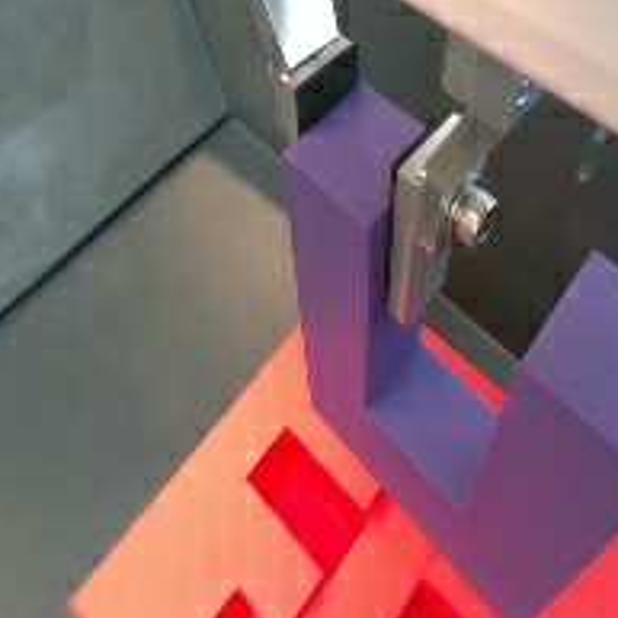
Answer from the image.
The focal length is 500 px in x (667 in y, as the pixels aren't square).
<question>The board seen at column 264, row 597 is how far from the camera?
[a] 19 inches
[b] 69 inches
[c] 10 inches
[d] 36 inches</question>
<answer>c</answer>
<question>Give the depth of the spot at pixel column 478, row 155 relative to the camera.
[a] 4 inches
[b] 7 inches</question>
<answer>a</answer>
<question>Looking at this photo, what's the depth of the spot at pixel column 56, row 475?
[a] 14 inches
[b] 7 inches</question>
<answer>a</answer>
